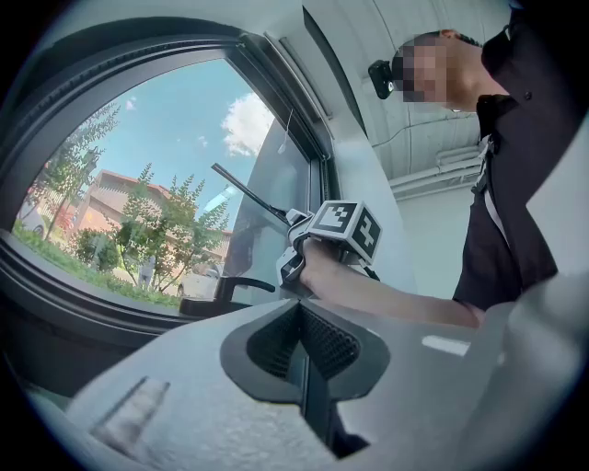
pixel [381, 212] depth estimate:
49 centimeters
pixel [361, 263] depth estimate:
17 centimeters
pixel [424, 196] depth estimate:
168 centimeters
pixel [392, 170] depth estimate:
181 centimeters
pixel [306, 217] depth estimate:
23 centimeters
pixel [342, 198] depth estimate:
62 centimeters
